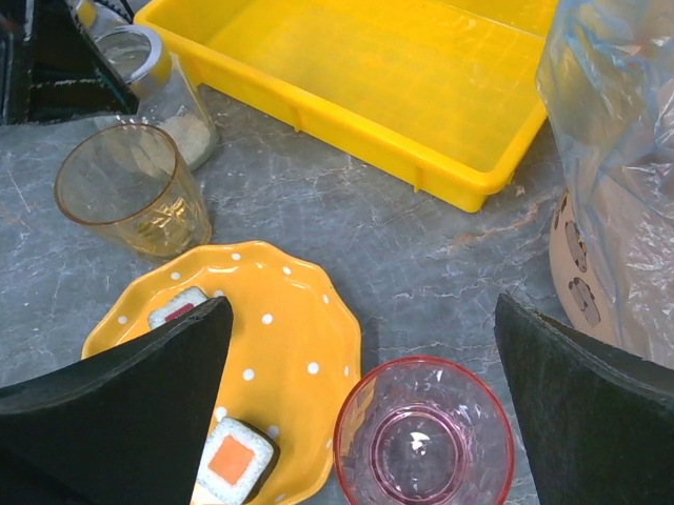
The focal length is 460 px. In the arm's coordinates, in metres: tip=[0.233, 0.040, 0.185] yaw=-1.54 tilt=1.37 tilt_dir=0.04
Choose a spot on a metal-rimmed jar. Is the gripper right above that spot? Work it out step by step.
Metal-rimmed jar: pixel (139, 57)
Going straight down, the gripper lands at: (377, 373)
Offset right in the image ≈ -0.173 m
Offset up in the image ≈ 0.233 m
Image right, in the arm's axes = (cos(yaw), sin(yaw)) = (cos(-1.54), sin(-1.54)) = (0.031, -1.000)
Image up, in the arm's axes = (-sin(yaw), cos(yaw)) = (1.000, 0.031)
Move = offset right × image right + offset up × image up = -0.173 × (0.031, -1.000) + 0.233 × (1.000, 0.031) = (0.228, 0.180) m
Target = tip + move = (0.233, 0.040) + (0.228, 0.180) = (0.461, 0.220) m
Length of the move = √(0.228² + 0.180²) = 0.290 m
Lined up (within 0.02 m)? 0.290 ≥ 0.02, so no
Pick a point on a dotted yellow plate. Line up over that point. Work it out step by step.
Dotted yellow plate: pixel (291, 376)
Going straight down, the gripper lands at: (377, 373)
Offset right in the image ≈ -0.064 m
Offset up in the image ≈ 0.017 m
Image right, in the arm's axes = (cos(yaw), sin(yaw)) = (cos(-1.54), sin(-1.54)) = (0.031, -1.000)
Image up, in the arm's axes = (-sin(yaw), cos(yaw)) = (1.000, 0.031)
Move = offset right × image right + offset up × image up = -0.064 × (0.031, -1.000) + 0.017 × (1.000, 0.031) = (0.015, 0.065) m
Target = tip + move = (0.233, 0.040) + (0.015, 0.065) = (0.248, 0.105) m
Length of the move = √(0.015² + 0.065²) = 0.067 m
Lined up before the move (within 0.02 m)? 0.067 ≥ 0.02, so no
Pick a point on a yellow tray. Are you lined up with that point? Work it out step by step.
Yellow tray: pixel (394, 76)
Going straight down, the gripper lands at: (377, 373)
Offset right in the image ≈ 0.017 m
Offset up in the image ≈ 0.304 m
Image right, in the arm's axes = (cos(yaw), sin(yaw)) = (cos(-1.54), sin(-1.54)) = (0.031, -1.000)
Image up, in the arm's axes = (-sin(yaw), cos(yaw)) = (1.000, 0.031)
Move = offset right × image right + offset up × image up = 0.017 × (0.031, -1.000) + 0.304 × (1.000, 0.031) = (0.305, -0.008) m
Target = tip + move = (0.233, 0.040) + (0.305, -0.008) = (0.538, 0.032) m
Length of the move = √(0.305² + (-0.008)²) = 0.305 m
Lined up (within 0.02 m)? 0.305 ≥ 0.02, so no
